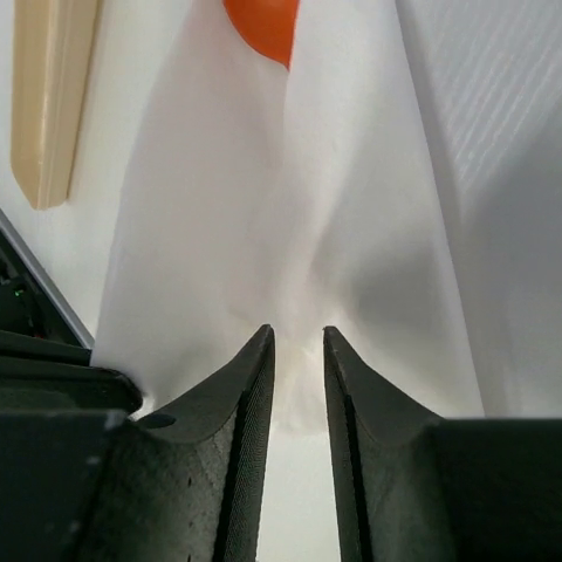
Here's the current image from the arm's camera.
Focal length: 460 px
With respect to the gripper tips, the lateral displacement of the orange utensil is 1.1 centimetres left.
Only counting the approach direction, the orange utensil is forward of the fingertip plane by 8.4 centimetres.
